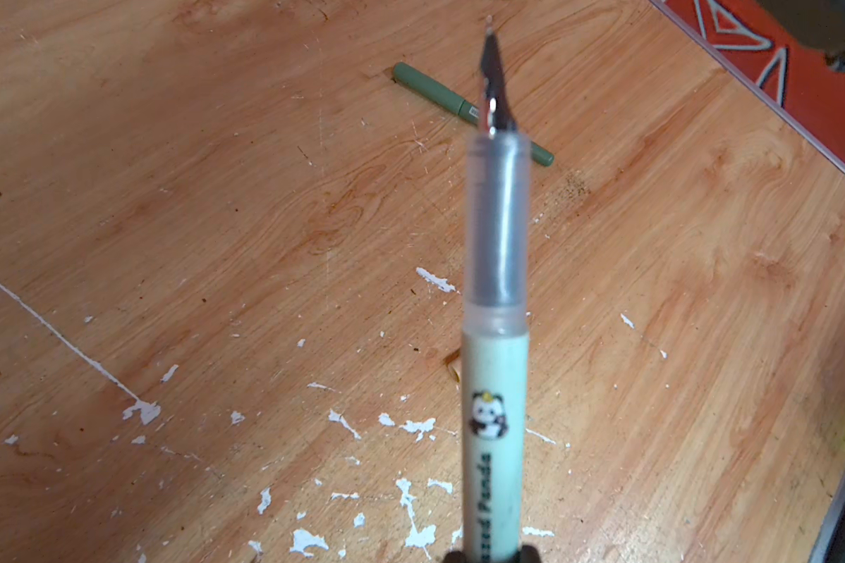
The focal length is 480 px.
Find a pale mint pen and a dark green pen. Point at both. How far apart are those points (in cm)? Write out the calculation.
Pale mint pen: pixel (501, 444), depth ≈ 7.8 cm
Dark green pen: pixel (422, 83), depth ≈ 36.6 cm
Difference across the image ≈ 18.6 cm
Depth difference = 36.6 − 7.8 = 28.8 cm
Total distance = √(difference across the image² + depth difference²) = √(18.6² + 28.8²) = 34.3 cm
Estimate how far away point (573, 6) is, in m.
0.454
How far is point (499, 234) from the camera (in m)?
0.072
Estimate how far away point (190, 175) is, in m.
0.304
